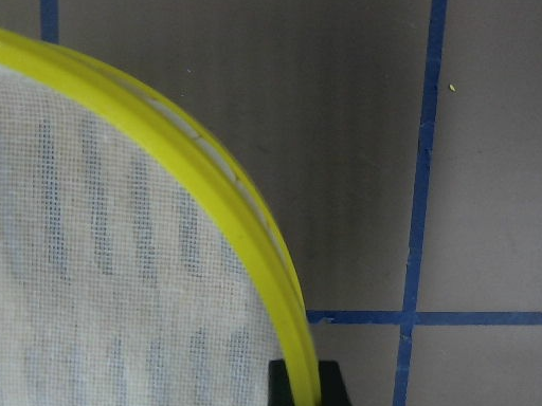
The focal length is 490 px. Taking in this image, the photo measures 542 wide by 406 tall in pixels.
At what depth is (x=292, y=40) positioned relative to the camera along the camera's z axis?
30.7 cm

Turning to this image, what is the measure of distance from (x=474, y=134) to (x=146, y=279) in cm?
25.6

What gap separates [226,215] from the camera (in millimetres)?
118

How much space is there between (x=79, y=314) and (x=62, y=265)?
0.02 m

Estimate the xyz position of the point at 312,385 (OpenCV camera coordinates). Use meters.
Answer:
(0.011, 0.048, 0.128)

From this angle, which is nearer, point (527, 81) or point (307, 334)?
point (307, 334)

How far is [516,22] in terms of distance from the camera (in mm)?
322

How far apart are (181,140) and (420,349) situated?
0.965 feet

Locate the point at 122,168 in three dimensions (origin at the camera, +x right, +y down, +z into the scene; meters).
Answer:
(-0.045, -0.010, 0.150)

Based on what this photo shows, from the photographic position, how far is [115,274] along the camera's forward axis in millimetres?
159

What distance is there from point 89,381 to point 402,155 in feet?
0.78

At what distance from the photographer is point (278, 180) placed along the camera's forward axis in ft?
1.05

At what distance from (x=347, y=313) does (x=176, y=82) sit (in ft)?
0.63

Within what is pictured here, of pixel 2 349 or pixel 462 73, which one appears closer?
pixel 2 349

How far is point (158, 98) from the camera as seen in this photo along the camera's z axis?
128mm

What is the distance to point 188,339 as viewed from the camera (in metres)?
0.16

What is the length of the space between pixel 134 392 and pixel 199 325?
35mm

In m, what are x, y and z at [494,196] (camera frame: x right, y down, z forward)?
(0.154, -0.005, 0.340)

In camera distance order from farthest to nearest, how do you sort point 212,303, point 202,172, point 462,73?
1. point 462,73
2. point 212,303
3. point 202,172

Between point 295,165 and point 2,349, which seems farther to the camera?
point 295,165

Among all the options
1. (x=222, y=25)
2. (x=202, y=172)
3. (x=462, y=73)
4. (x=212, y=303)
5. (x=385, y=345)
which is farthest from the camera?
(x=385, y=345)

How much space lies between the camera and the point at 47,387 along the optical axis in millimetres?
167

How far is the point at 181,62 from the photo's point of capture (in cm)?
30.2
